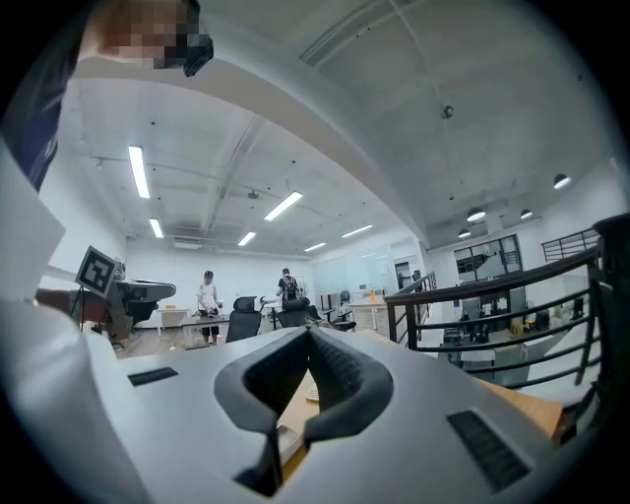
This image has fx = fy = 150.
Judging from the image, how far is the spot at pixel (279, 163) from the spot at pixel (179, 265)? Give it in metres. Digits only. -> 4.77
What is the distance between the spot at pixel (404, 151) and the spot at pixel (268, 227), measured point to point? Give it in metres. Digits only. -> 5.00
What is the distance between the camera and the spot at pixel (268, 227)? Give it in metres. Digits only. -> 5.64
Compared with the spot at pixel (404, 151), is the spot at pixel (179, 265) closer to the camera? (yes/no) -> No
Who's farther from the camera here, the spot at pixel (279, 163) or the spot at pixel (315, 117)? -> spot at pixel (279, 163)
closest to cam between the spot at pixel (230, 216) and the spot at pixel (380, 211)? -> spot at pixel (230, 216)
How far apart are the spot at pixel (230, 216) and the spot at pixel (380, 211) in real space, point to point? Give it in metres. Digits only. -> 5.47
